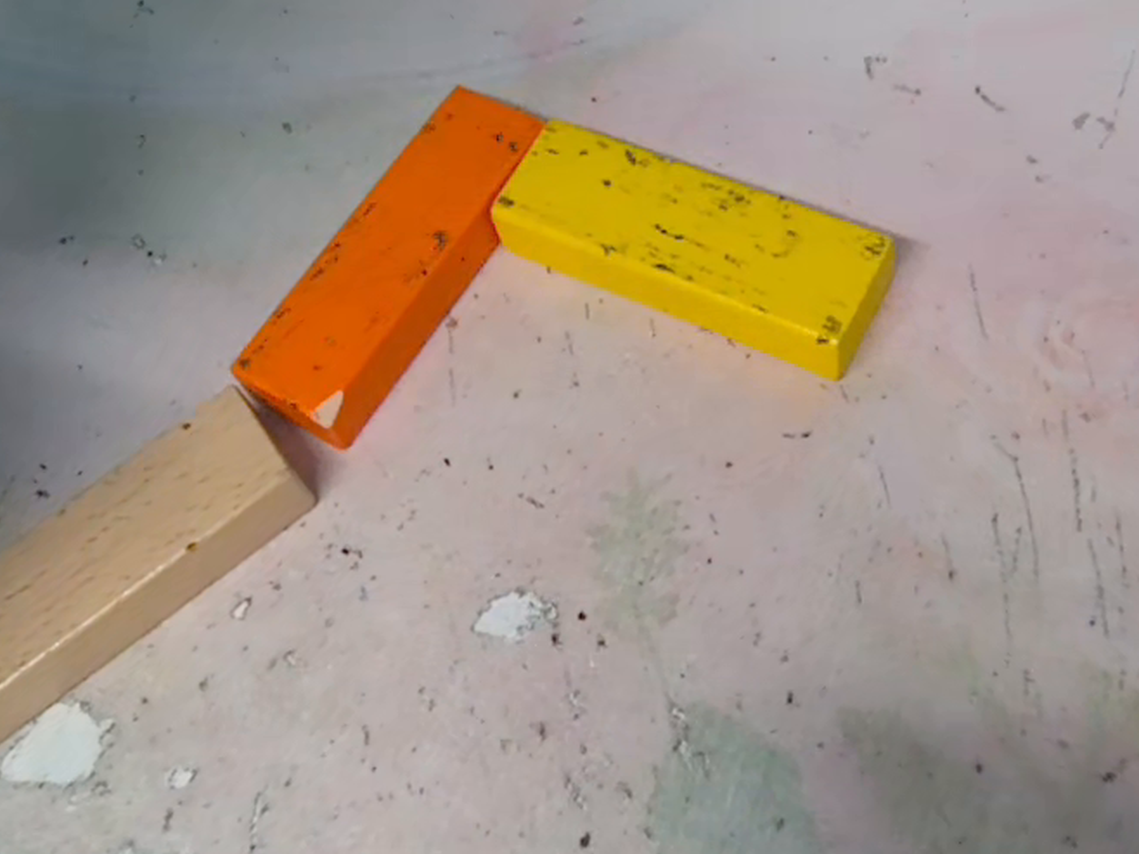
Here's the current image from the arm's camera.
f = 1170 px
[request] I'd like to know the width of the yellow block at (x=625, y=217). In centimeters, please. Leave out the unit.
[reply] 3.2
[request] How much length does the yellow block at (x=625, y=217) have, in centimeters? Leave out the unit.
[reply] 9.1
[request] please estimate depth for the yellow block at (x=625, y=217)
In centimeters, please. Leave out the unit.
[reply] 26.8
